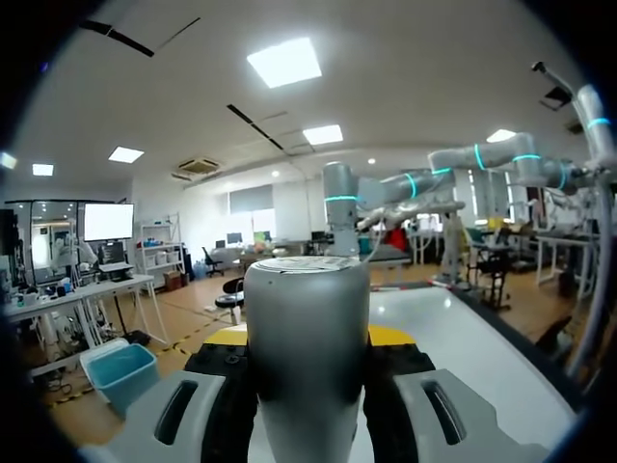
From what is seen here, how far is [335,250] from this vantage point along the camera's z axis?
1.970 feet

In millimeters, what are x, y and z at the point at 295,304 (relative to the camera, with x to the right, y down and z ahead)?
(-6, 22, 65)

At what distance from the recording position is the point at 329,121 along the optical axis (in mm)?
2736

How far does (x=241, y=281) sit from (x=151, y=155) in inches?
118.29

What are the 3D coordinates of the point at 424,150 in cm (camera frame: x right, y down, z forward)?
(237.4, -187.3, 360.9)

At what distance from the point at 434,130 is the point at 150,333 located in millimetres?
5211

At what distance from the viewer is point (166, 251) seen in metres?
3.926

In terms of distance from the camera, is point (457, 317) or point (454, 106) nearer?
point (457, 317)

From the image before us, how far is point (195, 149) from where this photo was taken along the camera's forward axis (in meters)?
2.875

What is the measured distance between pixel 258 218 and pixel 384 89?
4277 millimetres

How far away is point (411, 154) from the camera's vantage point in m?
3.839

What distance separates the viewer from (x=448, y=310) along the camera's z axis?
1.593 ft

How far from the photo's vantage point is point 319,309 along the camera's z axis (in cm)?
6.5

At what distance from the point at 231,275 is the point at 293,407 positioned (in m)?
5.255

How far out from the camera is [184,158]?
3.130 m

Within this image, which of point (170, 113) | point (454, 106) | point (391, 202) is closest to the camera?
point (391, 202)

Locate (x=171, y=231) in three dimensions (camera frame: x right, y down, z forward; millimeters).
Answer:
(-3527, -189, 4182)

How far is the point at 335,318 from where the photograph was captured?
0.067 metres

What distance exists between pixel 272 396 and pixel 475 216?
586.6cm

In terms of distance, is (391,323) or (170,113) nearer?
(391,323)

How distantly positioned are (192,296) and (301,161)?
3508 mm

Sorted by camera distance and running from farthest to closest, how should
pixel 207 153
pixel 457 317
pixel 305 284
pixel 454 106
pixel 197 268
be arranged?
pixel 197 268 → pixel 207 153 → pixel 454 106 → pixel 457 317 → pixel 305 284

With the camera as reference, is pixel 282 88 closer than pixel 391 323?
No
